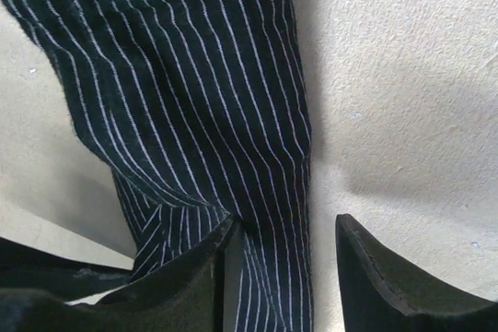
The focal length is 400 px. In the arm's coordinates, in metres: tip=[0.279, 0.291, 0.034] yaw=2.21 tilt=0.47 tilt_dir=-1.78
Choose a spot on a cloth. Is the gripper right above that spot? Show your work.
Cloth: at (163, 30)
Going straight down, the gripper lands at: (301, 200)
Offset right in the image ~ -0.041 m
Offset up in the image ~ 0.065 m
Image right, in the arm's axes = (cos(yaw), sin(yaw)) = (cos(2.21), sin(2.21)) = (-0.597, 0.803)
Image up, in the arm's axes = (-sin(yaw), cos(yaw)) = (-0.803, -0.597)
Move = offset right * image right + offset up * image up = -0.041 * (-0.597, 0.803) + 0.065 * (-0.803, -0.597) = (-0.028, -0.072) m
New position = tip + move = (0.279, 0.291) + (-0.028, -0.072) = (0.251, 0.219) m
Length of the move = sqrt((-0.028)**2 + (-0.072)**2) = 0.077 m
Lined up (within 0.02 m)? 0.077 >= 0.02, so no
